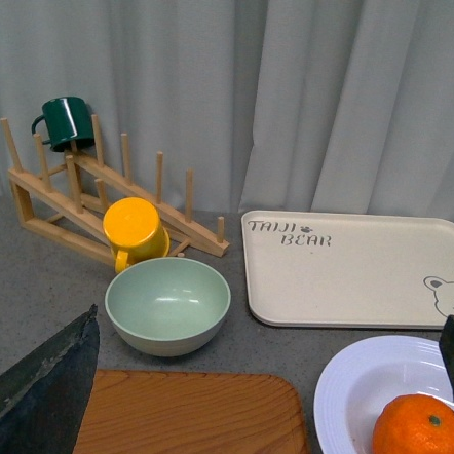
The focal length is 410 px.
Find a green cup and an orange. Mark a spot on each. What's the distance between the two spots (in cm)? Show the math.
Green cup: pixel (66, 122), depth: about 62.6 cm
Orange: pixel (419, 445), depth: about 31.0 cm
Offset across the image: about 52.5 cm
Depth offset = 62.6 - 31.0 = 31.6 cm
Straight-line distance = sqrt(offset across the image^2 + depth offset^2) = sqrt(52.5^2 + 31.6^2) = 61.3 cm
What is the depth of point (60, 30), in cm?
59.2
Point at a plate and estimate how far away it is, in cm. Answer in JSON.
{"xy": [352, 394], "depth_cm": 39.4}
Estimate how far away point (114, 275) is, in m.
0.564
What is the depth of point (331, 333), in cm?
49.6
